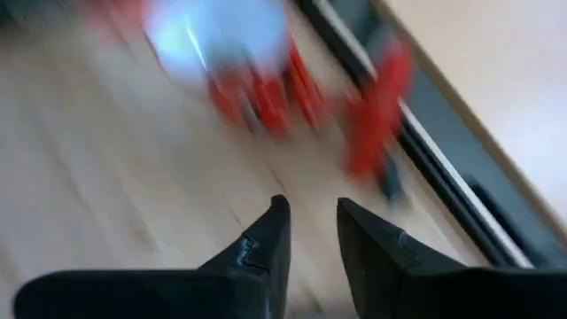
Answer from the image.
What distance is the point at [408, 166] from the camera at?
around 371mm
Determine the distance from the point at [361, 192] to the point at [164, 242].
around 242mm
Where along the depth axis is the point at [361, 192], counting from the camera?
around 358mm
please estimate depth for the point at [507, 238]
around 337mm
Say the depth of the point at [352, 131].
around 378mm
